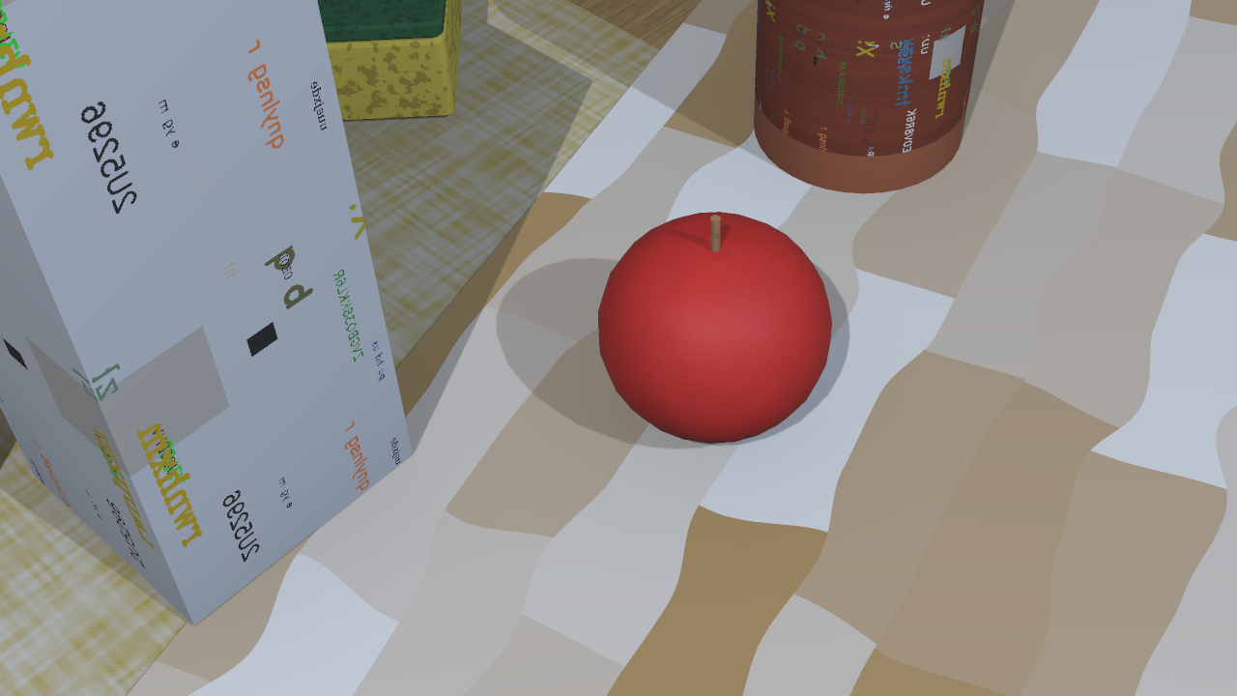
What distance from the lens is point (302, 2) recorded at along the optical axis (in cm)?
30.6

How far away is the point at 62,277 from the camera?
295 millimetres

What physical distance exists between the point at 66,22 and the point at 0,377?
0.132 metres

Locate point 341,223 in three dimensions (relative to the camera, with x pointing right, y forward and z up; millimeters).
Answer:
(-62, 347, 28)

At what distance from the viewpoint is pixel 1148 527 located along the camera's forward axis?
1.278 ft

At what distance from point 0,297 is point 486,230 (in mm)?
177

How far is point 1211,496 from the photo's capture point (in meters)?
0.395

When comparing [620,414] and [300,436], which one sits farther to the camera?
[620,414]

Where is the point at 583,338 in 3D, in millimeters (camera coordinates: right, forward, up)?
(-10, 441, 3)

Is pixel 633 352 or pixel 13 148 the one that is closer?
pixel 13 148

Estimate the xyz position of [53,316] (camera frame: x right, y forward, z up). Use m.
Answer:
(-0.111, 0.303, 0.006)

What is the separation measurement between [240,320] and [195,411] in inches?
0.90

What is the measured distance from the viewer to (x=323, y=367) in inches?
14.46

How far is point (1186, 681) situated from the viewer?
0.359 metres

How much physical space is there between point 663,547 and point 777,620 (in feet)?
0.115

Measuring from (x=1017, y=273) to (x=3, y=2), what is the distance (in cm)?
29.7

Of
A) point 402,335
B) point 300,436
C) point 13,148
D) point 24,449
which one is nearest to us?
point 13,148

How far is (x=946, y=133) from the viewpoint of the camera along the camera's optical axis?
0.475 meters

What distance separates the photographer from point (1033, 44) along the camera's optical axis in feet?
1.734

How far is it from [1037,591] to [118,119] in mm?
239

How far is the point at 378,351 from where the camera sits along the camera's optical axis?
380 millimetres

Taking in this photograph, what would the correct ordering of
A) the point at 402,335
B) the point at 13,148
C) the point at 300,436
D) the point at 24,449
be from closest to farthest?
the point at 13,148
the point at 300,436
the point at 24,449
the point at 402,335
